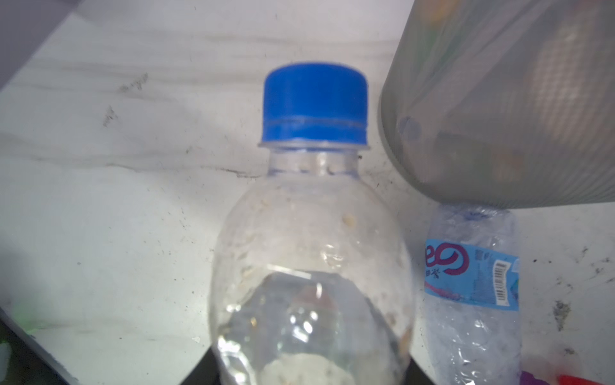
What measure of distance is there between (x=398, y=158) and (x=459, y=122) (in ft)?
0.321

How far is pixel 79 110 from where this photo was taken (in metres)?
0.304

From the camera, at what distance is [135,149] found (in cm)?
28.7

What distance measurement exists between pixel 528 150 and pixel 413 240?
144mm

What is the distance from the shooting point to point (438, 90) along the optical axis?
15.0 centimetres

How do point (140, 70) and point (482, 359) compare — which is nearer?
point (482, 359)

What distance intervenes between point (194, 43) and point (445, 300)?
43.0 cm

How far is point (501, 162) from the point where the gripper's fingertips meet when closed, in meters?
0.158

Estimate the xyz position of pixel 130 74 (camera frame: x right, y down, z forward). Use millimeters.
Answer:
(-253, -153, 314)

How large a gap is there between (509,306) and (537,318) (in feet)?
0.237

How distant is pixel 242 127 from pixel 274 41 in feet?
0.436

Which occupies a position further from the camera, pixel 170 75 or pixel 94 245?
pixel 170 75

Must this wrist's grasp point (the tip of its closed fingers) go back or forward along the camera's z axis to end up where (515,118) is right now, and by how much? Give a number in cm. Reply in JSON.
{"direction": "forward", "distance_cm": 2.3}

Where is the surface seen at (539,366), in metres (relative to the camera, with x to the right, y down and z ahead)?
(0.236, 0.168, 0.216)

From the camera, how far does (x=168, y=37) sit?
0.325 meters

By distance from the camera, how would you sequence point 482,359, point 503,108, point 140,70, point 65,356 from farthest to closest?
1. point 140,70
2. point 65,356
3. point 482,359
4. point 503,108

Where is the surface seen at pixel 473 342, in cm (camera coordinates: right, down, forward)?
(14.5, 12.5, 18.4)

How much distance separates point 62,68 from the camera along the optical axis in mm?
322

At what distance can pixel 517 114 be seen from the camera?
115mm

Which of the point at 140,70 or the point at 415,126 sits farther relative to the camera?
the point at 140,70

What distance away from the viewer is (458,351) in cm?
18.5

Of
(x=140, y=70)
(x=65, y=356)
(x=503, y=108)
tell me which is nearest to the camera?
(x=503, y=108)

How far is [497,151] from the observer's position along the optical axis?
0.142m

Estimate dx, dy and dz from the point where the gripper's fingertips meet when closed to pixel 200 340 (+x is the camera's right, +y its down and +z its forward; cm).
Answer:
(-11.2, 10.6, 14.0)

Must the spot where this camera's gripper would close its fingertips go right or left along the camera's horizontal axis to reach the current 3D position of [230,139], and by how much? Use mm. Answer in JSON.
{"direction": "left", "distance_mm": 96}

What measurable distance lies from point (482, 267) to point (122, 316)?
373 mm

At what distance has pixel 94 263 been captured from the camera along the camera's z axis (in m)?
0.257
